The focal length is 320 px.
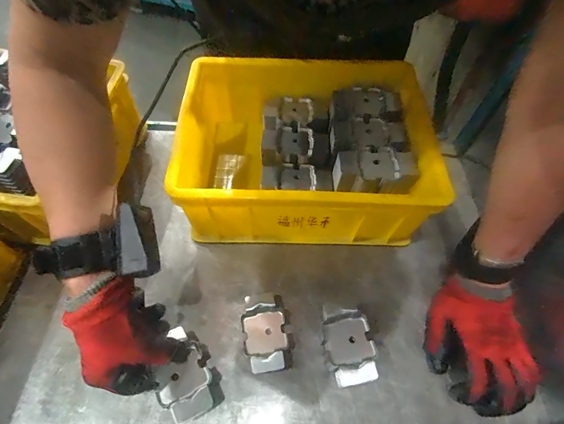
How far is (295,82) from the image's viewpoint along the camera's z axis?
0.51 metres

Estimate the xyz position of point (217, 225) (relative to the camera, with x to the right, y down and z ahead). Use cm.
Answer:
(-8.7, 1.8, 43.0)

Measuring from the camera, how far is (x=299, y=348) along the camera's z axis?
1.304ft

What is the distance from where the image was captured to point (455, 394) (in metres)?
0.36

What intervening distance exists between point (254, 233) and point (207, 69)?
260 mm

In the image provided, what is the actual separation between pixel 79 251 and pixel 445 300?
16.29 inches

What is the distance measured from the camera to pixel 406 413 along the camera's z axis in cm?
36.5

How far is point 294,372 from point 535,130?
0.35 meters

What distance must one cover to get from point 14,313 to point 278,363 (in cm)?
34.1

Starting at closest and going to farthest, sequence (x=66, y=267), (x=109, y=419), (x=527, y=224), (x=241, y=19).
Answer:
(x=66, y=267), (x=527, y=224), (x=109, y=419), (x=241, y=19)

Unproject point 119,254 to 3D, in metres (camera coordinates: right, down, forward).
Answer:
(-0.149, 0.039, 0.294)

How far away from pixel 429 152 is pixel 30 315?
21.87 inches

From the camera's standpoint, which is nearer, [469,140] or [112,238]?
[112,238]

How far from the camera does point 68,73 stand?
29.0cm

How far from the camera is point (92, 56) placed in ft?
0.96

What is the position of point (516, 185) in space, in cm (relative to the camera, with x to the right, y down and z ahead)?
(23.2, -2.6, 31.7)

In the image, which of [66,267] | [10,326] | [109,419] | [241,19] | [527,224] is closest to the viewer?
[66,267]

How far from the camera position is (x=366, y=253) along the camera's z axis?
18.87 inches

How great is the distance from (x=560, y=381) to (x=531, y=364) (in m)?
0.03

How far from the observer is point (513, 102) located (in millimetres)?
295

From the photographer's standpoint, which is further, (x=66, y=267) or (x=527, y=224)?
(x=527, y=224)

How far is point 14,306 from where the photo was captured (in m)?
0.41

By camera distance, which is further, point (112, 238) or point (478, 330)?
point (478, 330)
